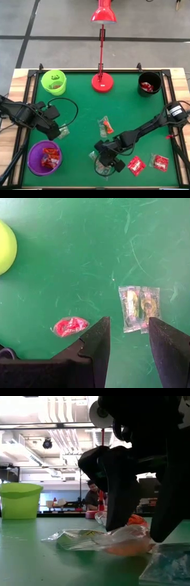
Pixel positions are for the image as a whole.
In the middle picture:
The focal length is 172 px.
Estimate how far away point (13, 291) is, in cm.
31.4
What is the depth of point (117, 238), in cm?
29.4
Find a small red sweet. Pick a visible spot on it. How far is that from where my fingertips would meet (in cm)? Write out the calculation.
Where the fingertips would meet: pixel (130, 324), depth ≈ 11.0 cm
Small red sweet: pixel (70, 326), depth ≈ 28.5 cm
Forward = object depth - fingertip depth = 28.5 - 11.0 = 17.5 cm
Right of the fingertips ≈ -8.5 cm
Down from the fingertips ≈ 3.4 cm
Distance = √(forward² + right² + down²) = √(17.5² + (-8.5)² + 3.4²) = 19.7 cm
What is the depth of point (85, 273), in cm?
30.0
